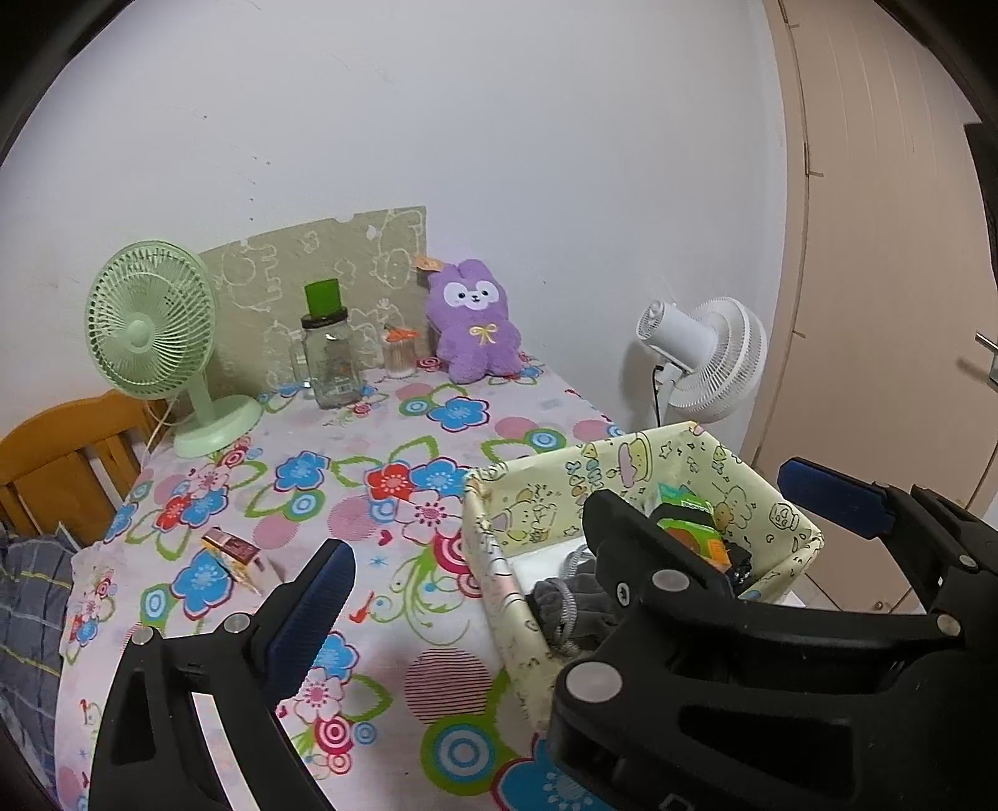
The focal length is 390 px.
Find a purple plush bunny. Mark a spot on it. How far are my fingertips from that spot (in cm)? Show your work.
Where the fingertips would meet: at (502, 536), depth ≈ 13.1 cm
Purple plush bunny: at (475, 321), depth ≈ 57.3 cm
Ahead = object depth - fingertip depth = 57.3 - 13.1 = 44.2 cm
Right of the fingertips ≈ -4.2 cm
Down from the fingertips ≈ -21.1 cm
Straight-line distance = √(ahead² + right² + down²) = √(44.2² + (-4.2)² + (-21.1)²) = 49.2 cm
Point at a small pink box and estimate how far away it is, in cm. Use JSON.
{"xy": [235, 551], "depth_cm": 23.6}
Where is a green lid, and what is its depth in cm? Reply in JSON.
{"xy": [324, 297], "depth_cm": 46.7}
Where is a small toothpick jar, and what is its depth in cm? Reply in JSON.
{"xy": [398, 351], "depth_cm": 59.4}
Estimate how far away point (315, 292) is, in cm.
46.0
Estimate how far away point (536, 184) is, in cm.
60.3
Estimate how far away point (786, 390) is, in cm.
96.9
